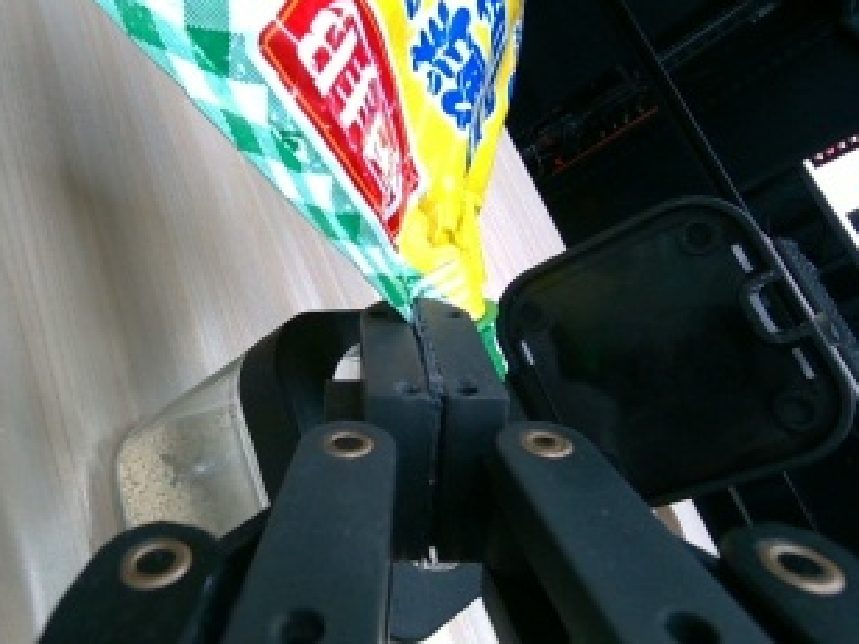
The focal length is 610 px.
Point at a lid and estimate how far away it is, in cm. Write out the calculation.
Location: (667, 349)
Edge pixels: (606, 236), (729, 482)
Size in the image = √((729 - 606)² + (482 - 236)²) = 275 px
Physical size ≈ 7.2 cm
Distance from the camera = focal length × physical size / size in the image = 610 × 7.2 / 275 = 16.0 cm
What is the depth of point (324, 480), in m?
0.065
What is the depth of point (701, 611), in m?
0.048
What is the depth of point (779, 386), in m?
0.150
